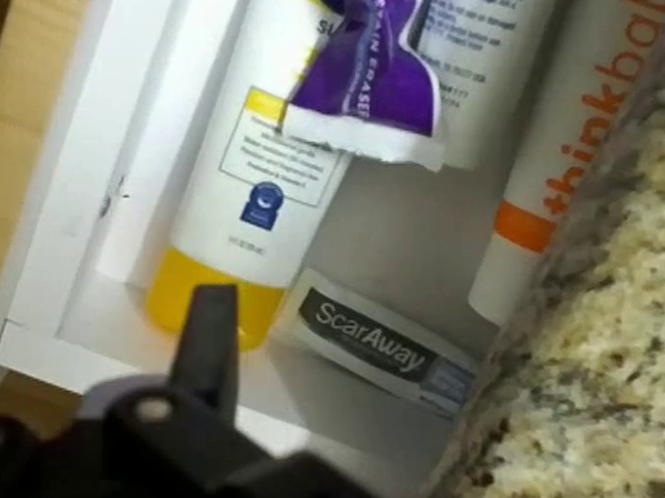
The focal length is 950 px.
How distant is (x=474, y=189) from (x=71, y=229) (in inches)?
5.27

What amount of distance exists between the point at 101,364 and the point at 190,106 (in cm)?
8.9

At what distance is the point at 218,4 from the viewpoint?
0.287 meters

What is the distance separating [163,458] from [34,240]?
209mm

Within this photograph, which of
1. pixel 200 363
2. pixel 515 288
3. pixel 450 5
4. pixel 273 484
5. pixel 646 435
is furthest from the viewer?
pixel 515 288

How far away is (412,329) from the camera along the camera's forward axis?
0.347m

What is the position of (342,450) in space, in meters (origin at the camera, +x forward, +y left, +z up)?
(0.316, -0.003, -0.067)

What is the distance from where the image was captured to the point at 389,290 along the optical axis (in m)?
0.343

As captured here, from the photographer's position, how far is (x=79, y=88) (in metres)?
0.260

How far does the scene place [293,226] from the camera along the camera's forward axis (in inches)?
12.54

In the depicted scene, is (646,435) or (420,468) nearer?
(646,435)

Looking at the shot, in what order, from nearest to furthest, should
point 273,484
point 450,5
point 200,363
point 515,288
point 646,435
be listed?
point 273,484
point 200,363
point 646,435
point 450,5
point 515,288

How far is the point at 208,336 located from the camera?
0.135m

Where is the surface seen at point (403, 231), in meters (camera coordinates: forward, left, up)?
(0.332, -0.025, 0.006)

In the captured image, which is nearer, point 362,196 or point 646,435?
point 646,435

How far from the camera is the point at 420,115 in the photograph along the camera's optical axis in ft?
0.910

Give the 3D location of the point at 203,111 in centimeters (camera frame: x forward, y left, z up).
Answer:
(31.4, 4.3, 4.6)

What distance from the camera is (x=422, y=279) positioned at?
33.8cm

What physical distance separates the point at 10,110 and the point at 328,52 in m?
0.095

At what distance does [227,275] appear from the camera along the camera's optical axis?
320 mm

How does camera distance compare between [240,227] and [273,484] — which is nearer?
[273,484]

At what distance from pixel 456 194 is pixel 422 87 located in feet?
0.197

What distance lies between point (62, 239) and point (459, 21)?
0.140 m
